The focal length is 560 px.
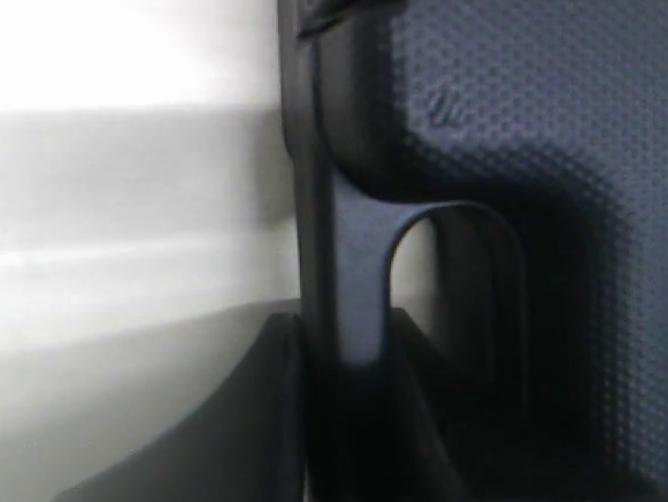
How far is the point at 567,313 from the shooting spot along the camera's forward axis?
0.283ft

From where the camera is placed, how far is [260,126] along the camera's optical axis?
0.131 metres

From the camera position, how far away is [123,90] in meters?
0.120

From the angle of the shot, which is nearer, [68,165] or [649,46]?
[649,46]

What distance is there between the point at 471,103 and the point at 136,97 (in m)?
0.078

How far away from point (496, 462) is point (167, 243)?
0.287 ft

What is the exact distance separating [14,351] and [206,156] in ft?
0.184

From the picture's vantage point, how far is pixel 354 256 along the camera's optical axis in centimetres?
9.1

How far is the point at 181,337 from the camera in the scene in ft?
0.421

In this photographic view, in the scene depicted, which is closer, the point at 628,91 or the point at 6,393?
the point at 628,91

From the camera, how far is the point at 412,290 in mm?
144

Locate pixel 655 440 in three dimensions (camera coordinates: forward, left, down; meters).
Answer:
(0.086, -0.048, 0.028)

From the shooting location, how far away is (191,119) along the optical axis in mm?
126

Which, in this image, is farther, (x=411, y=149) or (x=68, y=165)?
(x=68, y=165)

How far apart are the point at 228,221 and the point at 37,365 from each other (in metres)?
0.049

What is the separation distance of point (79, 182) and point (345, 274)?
0.064 metres

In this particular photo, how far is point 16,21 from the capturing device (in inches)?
4.42

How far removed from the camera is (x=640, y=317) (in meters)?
0.084

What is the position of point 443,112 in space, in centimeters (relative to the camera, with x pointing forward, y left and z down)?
(7.6, -1.5, -1.9)

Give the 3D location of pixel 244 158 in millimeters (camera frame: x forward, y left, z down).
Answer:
(131, 21, -22)
